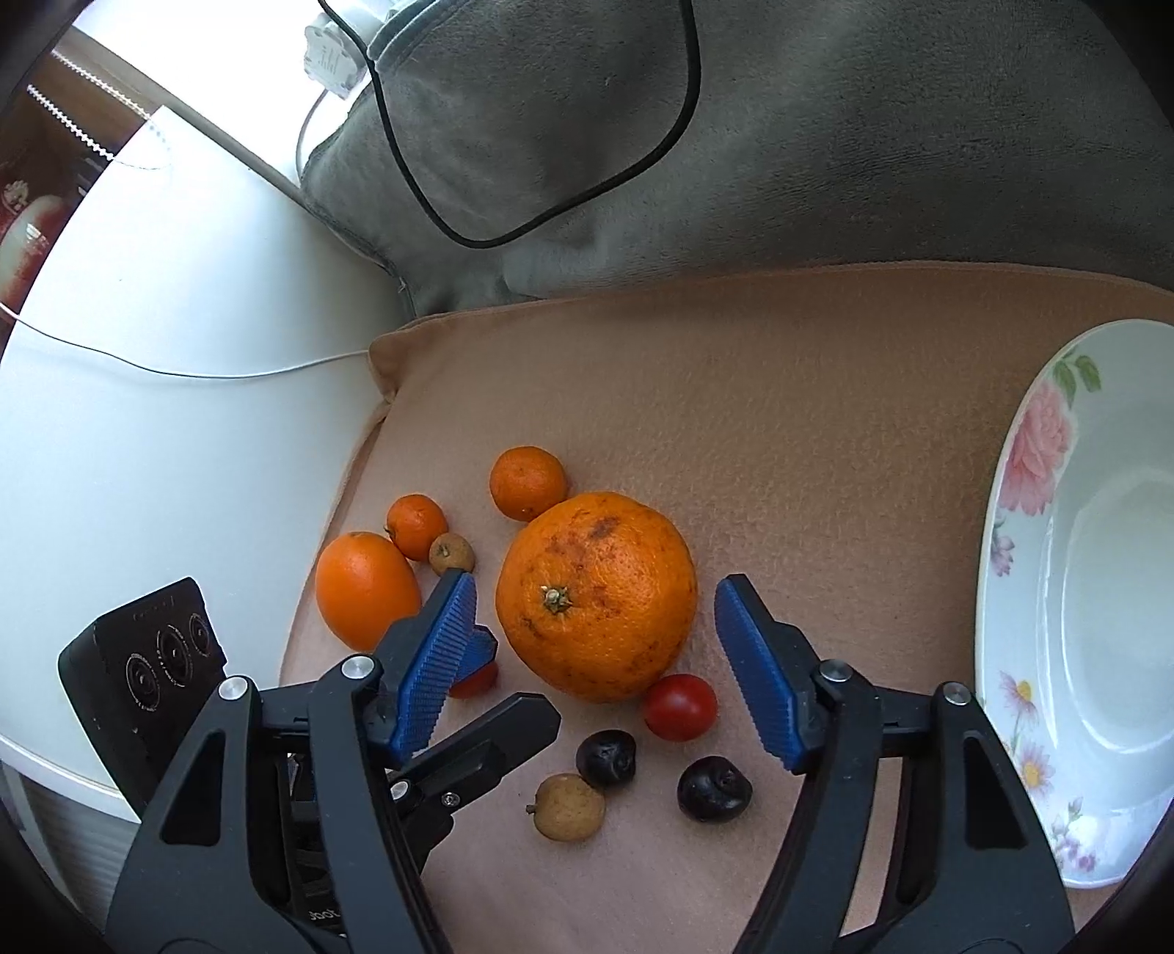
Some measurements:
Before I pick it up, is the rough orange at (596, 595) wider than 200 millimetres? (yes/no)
no
